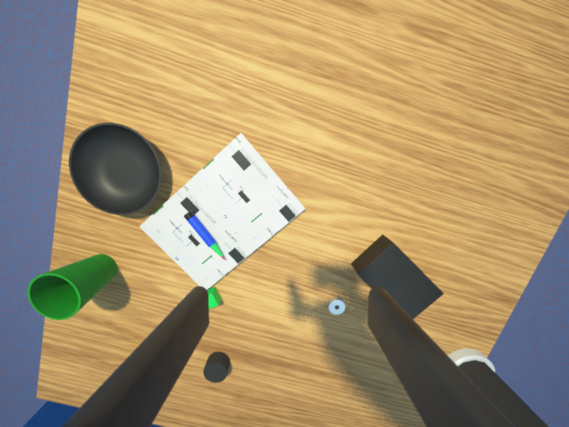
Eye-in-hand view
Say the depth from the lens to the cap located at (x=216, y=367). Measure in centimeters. Looks like 43.7cm.
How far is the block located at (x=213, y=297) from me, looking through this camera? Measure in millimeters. 411mm or so.
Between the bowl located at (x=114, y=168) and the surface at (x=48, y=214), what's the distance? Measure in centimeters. Approximately 115.1cm.
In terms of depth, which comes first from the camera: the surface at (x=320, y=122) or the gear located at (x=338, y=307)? It's the surface at (x=320, y=122).
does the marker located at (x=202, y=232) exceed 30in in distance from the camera Nope.
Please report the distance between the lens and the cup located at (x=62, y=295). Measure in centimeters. Looks like 37.0cm.
